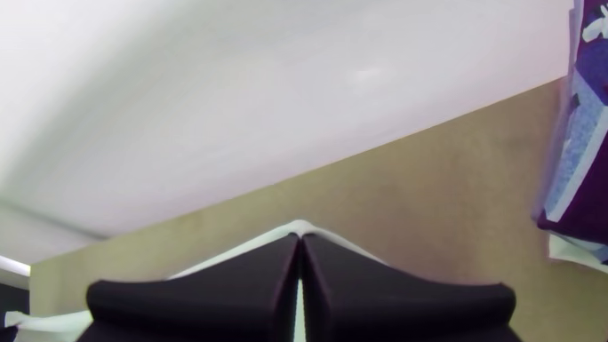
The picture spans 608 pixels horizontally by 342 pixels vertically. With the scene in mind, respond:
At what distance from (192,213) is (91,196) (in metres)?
0.232

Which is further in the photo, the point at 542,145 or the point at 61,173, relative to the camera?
the point at 61,173

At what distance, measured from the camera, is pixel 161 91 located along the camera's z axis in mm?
251

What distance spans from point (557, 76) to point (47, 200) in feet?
2.246

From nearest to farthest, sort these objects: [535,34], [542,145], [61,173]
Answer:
[542,145] < [535,34] < [61,173]

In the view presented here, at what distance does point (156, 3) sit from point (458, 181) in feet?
0.826

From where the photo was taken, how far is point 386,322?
0.121 ft

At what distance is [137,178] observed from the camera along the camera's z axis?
0.367 metres

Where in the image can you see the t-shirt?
(232, 251)

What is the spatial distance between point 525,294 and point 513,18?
25.0 centimetres

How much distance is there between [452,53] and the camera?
0.854 feet

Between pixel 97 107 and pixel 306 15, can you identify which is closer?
pixel 306 15

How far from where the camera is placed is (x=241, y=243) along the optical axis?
258mm

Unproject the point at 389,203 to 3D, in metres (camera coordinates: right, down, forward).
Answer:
(0.063, 0.024, 0.219)

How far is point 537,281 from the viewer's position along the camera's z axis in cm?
15.1

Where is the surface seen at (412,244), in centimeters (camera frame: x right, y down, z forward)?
(7.6, 5.2, 20.1)

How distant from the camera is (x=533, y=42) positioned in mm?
220

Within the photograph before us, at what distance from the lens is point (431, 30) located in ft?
0.778
